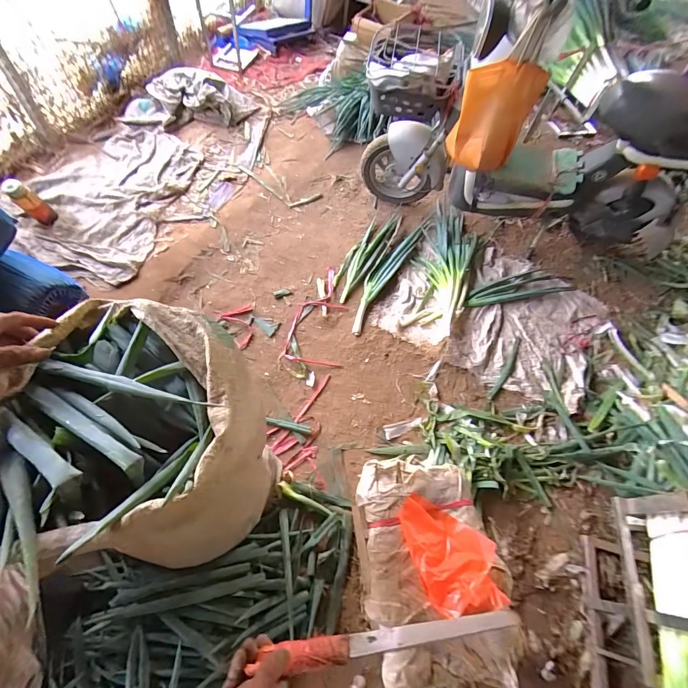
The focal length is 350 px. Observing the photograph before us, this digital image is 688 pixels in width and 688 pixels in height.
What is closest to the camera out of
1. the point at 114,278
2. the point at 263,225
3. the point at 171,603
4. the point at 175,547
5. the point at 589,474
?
the point at 175,547

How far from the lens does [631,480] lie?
1072mm

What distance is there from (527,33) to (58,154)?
195.1 cm

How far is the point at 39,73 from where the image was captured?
1.531m

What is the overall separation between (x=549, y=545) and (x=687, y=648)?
1.049 feet

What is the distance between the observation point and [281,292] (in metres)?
1.372

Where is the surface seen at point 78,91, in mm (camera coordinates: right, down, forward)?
(-1264, -1200, 1662)

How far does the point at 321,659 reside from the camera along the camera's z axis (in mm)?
475

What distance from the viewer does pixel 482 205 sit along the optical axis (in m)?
1.438

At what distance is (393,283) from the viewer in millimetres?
1416

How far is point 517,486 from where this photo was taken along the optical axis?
1.083m

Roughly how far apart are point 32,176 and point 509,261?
2.105 meters

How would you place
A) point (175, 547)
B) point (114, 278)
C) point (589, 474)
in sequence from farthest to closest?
point (114, 278)
point (589, 474)
point (175, 547)

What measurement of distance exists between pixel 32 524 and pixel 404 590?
0.670 meters

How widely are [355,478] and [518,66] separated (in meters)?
1.251

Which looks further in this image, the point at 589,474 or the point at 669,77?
the point at 669,77

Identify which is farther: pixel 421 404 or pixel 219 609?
pixel 421 404

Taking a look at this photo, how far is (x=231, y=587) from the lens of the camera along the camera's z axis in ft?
2.616

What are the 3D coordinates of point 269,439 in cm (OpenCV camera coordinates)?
(-23.8, 30.5, 111.7)

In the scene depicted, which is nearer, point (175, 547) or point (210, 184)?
point (175, 547)

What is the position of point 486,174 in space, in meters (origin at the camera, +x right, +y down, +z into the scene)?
(0.567, -0.673, 1.393)

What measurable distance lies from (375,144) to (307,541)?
4.762ft

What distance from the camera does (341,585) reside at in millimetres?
923
